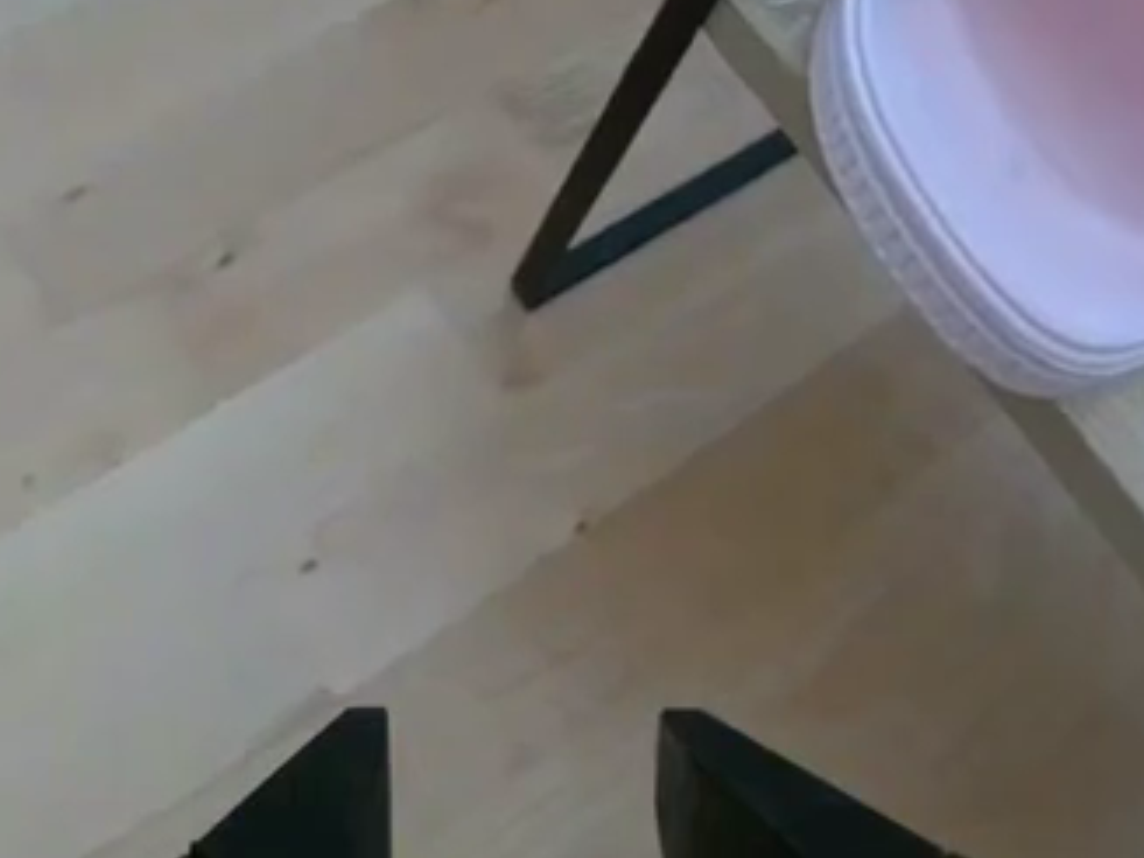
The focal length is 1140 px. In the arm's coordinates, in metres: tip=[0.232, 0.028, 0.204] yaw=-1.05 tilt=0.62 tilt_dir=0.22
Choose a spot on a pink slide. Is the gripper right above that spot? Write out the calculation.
Pink slide: pixel (1124, 85)
Spot straight below the gripper: (298, 800)
Offset right in the image ≈ 0.122 m
Offset up in the image ≈ 0.118 m
Image right, in the arm's axes = (cos(yaw), sin(yaw)) = (cos(-1.05), sin(-1.05)) = (0.498, -0.867)
Image up, in the arm's axes = (-sin(yaw), cos(yaw)) = (0.867, 0.498)
Move = offset right × image right + offset up × image up = 0.122 × (0.498, -0.867) + 0.118 × (0.867, 0.498) = (0.163, -0.047) m
Goal = tip + move = (0.232, 0.028) + (0.163, -0.047) = (0.395, -0.019) m
Length of the move = √(0.163² + (-0.047)²) = 0.170 m
Lined up (within 0.02 m)? 0.170 ≥ 0.02, so no
